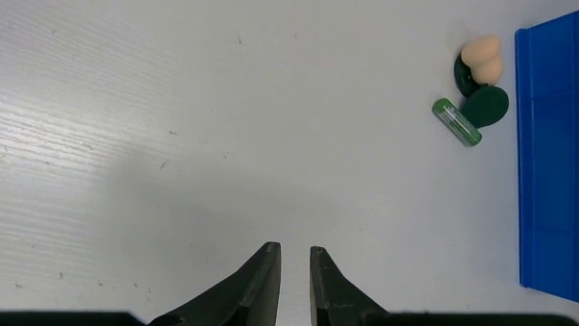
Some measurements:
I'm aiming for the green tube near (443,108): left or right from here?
I'd say right.
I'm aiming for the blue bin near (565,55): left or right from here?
I'd say right.
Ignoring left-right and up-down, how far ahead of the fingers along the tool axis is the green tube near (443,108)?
Around 10 inches to go.
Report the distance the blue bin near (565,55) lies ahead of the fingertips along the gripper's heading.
Something like 12 inches.
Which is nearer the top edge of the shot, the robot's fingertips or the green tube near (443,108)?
The green tube near (443,108) is closer to the top edge than the robot's fingertips.
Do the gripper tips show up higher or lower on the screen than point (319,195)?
In the photo, the gripper tips appear lower than point (319,195).
